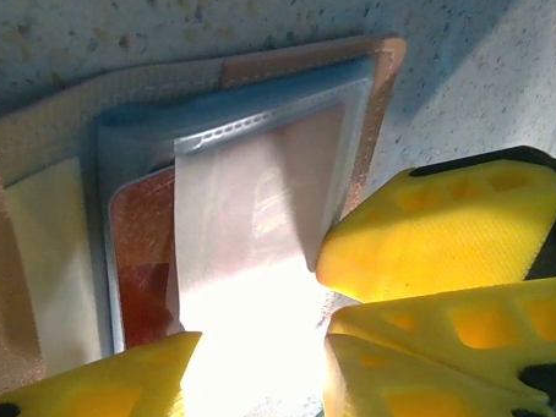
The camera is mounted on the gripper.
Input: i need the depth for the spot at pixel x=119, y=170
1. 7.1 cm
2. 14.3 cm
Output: 1
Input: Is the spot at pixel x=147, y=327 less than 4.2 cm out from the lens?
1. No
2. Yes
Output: 1
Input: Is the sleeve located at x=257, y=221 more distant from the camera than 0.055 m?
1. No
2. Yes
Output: 2
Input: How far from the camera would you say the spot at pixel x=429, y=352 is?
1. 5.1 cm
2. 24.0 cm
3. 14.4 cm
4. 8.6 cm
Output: 4
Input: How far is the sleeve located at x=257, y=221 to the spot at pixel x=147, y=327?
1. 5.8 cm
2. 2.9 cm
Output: 2
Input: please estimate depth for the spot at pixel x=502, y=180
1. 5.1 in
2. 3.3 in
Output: 1
